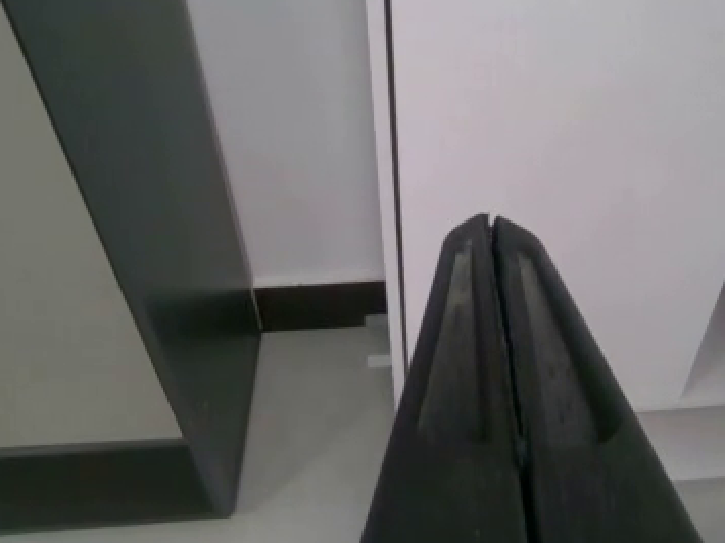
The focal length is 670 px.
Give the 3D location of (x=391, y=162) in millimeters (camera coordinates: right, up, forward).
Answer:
(18, 64, 398)

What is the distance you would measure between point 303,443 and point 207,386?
0.570ft

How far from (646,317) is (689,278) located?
1.78 inches

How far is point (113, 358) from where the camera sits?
0.521 meters

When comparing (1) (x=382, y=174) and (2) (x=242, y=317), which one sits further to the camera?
(2) (x=242, y=317)

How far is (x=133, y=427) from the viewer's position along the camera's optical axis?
581mm

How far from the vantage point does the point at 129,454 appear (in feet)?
2.015

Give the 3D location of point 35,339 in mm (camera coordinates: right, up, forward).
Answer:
(-230, -49, 509)

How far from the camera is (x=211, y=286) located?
2.140 feet

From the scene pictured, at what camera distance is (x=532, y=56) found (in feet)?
1.166

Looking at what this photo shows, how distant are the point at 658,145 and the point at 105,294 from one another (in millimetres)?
373

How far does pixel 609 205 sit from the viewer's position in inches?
16.66

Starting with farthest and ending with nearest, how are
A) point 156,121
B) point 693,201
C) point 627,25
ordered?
point 156,121
point 693,201
point 627,25

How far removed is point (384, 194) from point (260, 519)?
42.5 cm

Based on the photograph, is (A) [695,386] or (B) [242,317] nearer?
(A) [695,386]

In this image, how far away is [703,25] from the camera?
1.127ft

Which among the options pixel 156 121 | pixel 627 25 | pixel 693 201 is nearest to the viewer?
pixel 627 25

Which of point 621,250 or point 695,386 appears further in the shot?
point 695,386

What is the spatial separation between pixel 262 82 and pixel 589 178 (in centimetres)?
36.2

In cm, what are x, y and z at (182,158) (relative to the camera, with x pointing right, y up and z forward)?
(-14.8, 9.5, 58.4)

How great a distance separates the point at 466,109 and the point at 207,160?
35.1 centimetres

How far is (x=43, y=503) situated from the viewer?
683 millimetres

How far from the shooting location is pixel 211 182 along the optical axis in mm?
666
